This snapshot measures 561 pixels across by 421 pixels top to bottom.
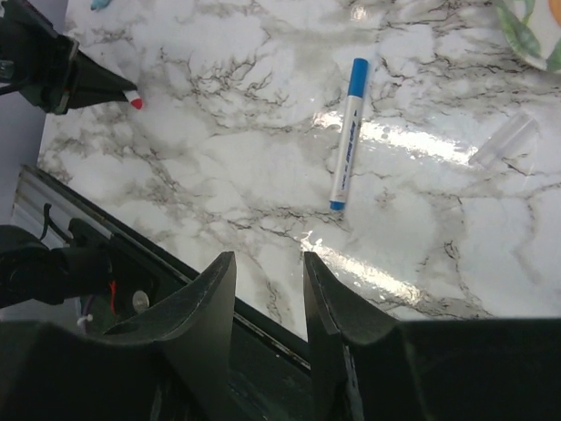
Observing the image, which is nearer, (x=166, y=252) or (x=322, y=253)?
(x=322, y=253)

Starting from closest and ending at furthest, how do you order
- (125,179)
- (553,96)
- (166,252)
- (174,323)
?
(174,323), (553,96), (166,252), (125,179)

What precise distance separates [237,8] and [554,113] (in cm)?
29.8

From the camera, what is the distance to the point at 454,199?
253 mm

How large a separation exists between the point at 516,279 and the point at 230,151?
26.7cm

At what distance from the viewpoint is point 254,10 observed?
0.353 metres

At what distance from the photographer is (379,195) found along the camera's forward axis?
0.283 meters

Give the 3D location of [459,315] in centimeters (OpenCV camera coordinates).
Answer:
(12.7, 7.5, 25.0)

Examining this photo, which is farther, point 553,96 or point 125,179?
point 125,179

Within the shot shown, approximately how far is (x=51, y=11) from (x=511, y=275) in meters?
0.694

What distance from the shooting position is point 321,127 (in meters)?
0.312

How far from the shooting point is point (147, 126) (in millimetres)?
438

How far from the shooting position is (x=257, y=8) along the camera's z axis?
1.154 feet

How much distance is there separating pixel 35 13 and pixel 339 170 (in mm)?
326

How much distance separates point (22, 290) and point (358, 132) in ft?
1.208

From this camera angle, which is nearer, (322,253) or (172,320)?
(172,320)

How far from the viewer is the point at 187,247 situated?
39.7 cm

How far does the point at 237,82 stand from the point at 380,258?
0.223m

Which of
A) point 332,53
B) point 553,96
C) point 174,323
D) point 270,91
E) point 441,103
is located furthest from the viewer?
point 270,91

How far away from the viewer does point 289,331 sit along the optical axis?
32.5cm

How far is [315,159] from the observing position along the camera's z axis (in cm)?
31.4

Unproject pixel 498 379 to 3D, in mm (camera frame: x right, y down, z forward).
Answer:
(19, 15, 31)

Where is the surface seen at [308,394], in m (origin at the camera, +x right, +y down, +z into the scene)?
(0.025, 0.162, 0.312)
